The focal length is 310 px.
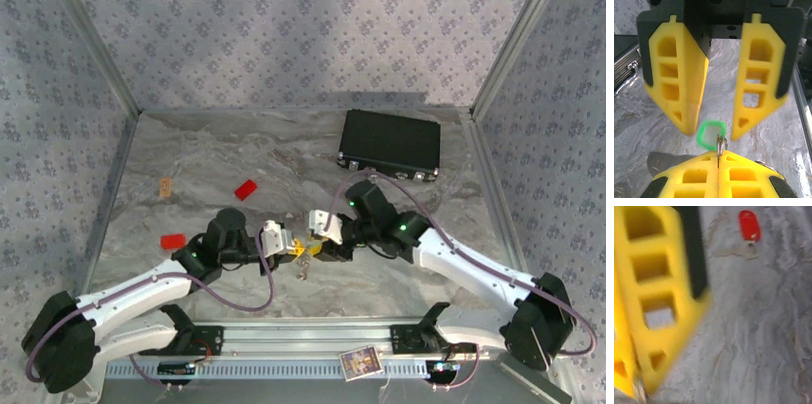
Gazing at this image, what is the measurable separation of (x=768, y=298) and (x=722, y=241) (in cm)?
8.6

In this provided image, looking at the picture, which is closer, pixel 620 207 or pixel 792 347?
pixel 620 207

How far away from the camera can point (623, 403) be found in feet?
0.823

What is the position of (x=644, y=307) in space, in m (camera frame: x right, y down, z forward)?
(-0.021, 0.001, 0.090)

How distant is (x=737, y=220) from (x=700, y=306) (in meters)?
0.307

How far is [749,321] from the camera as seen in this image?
0.314m

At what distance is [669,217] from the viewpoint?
0.082m

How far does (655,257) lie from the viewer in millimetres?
85

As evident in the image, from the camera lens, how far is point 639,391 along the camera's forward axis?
0.294 ft

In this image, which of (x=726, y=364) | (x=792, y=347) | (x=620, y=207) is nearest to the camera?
(x=620, y=207)

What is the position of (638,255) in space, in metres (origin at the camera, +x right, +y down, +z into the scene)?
(-0.020, -0.014, 0.082)

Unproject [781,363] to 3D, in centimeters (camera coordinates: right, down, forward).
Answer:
(6.3, 5.6, 29.8)

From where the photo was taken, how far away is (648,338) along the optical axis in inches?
3.45

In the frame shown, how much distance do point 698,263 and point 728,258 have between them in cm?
26.4

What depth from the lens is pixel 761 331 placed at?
0.311m

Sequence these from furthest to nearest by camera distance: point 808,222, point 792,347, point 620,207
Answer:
point 808,222
point 792,347
point 620,207

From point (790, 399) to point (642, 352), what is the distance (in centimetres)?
22.5

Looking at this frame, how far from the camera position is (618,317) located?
84 mm

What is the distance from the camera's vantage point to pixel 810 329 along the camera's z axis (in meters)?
0.322

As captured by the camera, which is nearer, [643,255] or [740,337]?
[643,255]

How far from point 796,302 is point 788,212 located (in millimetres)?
129

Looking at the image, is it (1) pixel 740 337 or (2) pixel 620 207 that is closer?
(2) pixel 620 207
